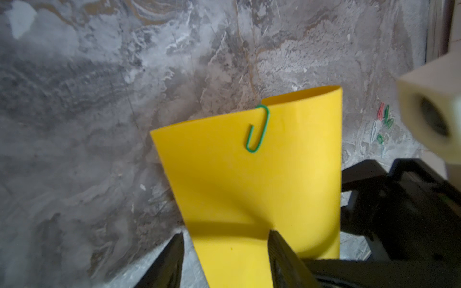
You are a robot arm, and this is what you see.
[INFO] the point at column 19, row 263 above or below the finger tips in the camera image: below
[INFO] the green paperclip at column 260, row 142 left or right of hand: right
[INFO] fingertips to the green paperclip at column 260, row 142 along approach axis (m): 0.010
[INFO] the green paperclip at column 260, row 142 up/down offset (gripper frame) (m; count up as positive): +0.054
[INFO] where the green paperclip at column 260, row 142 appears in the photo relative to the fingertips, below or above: above
